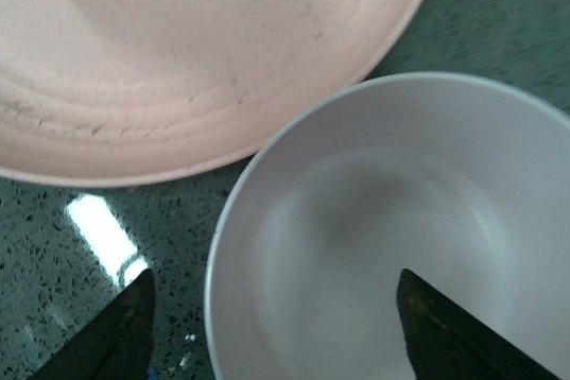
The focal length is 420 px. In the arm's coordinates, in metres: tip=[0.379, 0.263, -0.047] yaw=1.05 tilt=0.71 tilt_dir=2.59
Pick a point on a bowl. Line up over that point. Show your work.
Bowl: at (435, 174)
Spot straight below the gripper: (252, 275)
Offset right in the image ≈ 0.067 m
Offset up in the image ≈ 0.037 m
Image right, in the arm's axes = (cos(yaw), sin(yaw)) = (cos(1.05), sin(1.05)) = (0.498, 0.867)
Image up, in the arm's axes = (-sin(yaw), cos(yaw)) = (-0.867, 0.498)
Move = offset right × image right + offset up × image up = 0.067 × (0.498, 0.867) + 0.037 × (-0.867, 0.498) = (0.001, 0.077) m
New position = tip + move = (0.379, 0.263) + (0.001, 0.077) = (0.380, 0.340) m
Length of the move = √(0.001² + 0.077²) = 0.077 m
Lined up before moving (within 0.02 m)? 0.077 ≥ 0.02, so no
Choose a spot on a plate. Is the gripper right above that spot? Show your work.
Plate: at (147, 64)
Spot straight below the gripper: (252, 275)
Offset right in the image ≈ -0.040 m
Offset up in the image ≈ 0.075 m
Image right, in the arm's axes = (cos(yaw), sin(yaw)) = (cos(1.05), sin(1.05)) = (0.498, 0.867)
Image up, in the arm's axes = (-sin(yaw), cos(yaw)) = (-0.867, 0.498)
Move = offset right × image right + offset up × image up = -0.040 × (0.498, 0.867) + 0.075 × (-0.867, 0.498) = (-0.085, 0.003) m
New position = tip + move = (0.379, 0.263) + (-0.085, 0.003) = (0.294, 0.266) m
Length of the move = √((-0.085)² + 0.003²) = 0.085 m
Lined up (within 0.02 m)? 0.085 ≥ 0.02, so no
